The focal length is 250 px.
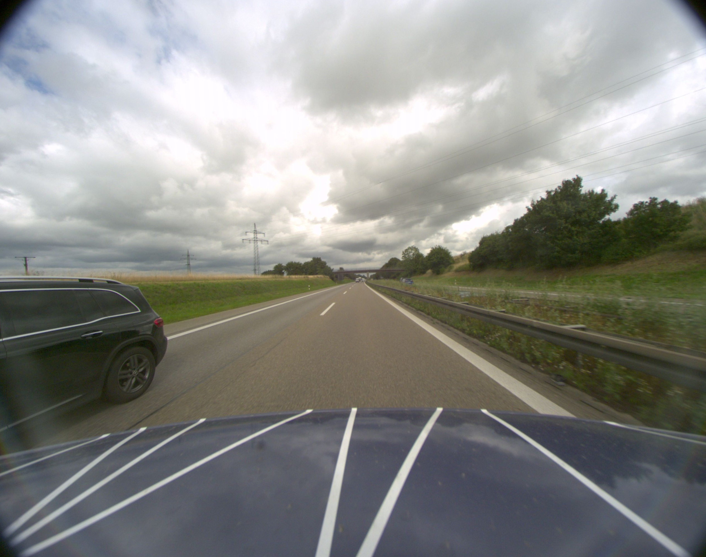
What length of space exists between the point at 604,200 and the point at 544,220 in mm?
4404

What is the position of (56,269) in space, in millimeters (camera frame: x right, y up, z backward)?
(-16802, 511, -14408)

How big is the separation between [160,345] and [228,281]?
2282 centimetres

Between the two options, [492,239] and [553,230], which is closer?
[553,230]

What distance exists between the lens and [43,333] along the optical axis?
2.64m

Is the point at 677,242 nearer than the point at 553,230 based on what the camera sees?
Yes

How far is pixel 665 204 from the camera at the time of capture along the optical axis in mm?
18624

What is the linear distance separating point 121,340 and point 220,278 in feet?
83.9

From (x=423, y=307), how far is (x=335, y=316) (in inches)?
160

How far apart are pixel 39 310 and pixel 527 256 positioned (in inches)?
1562

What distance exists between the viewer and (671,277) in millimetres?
15765

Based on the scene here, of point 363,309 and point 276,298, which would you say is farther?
point 276,298

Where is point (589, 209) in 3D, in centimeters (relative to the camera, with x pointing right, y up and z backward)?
(2138, 617, -2279)

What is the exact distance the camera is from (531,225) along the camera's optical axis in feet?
96.1

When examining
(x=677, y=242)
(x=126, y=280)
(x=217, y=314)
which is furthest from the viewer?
(x=677, y=242)

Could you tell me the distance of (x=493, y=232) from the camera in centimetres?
3948

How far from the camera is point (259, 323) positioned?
33.9 ft

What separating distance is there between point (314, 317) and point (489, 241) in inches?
1495

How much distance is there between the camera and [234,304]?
65.5ft

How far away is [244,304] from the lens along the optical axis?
18.7 m

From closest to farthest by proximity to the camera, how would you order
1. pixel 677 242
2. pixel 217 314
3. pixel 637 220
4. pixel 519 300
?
pixel 519 300, pixel 217 314, pixel 677 242, pixel 637 220

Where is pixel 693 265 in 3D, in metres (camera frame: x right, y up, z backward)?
(21.10, 0.77, -15.56)

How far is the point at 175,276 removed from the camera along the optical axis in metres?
20.4
